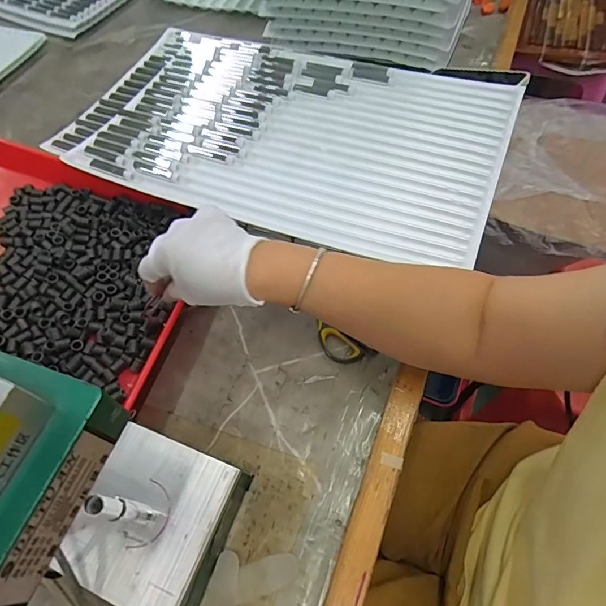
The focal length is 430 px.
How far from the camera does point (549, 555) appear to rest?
25.9 centimetres

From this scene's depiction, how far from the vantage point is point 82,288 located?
1.584 ft

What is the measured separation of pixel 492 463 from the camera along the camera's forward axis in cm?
43.8

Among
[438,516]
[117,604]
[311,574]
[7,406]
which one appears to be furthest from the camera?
[438,516]

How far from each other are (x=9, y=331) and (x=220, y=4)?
2.401ft

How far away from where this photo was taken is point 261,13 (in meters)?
0.731

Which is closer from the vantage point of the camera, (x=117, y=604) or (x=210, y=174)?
(x=117, y=604)

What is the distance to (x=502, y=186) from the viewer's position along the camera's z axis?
0.837m

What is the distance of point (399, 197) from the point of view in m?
0.472

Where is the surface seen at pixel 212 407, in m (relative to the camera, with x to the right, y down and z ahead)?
(-0.094, 0.108, 0.440)

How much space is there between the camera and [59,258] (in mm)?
487

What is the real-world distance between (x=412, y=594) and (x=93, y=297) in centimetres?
45.7

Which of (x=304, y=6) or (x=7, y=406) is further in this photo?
(x=304, y=6)

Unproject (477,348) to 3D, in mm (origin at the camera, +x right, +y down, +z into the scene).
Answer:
(140, 37, 342)

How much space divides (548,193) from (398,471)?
69.3 cm

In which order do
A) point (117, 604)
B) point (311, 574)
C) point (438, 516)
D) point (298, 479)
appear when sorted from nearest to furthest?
point (117, 604) → point (311, 574) → point (298, 479) → point (438, 516)

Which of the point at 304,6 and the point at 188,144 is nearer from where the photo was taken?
the point at 188,144

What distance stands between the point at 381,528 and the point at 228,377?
0.680 feet

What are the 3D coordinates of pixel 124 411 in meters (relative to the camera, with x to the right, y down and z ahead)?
(-0.083, 0.050, 0.197)

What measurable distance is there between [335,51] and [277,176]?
0.378 meters

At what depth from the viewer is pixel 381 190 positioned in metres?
0.478

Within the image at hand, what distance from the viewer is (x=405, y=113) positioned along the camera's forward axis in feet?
1.790

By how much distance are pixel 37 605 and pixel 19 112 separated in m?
0.730
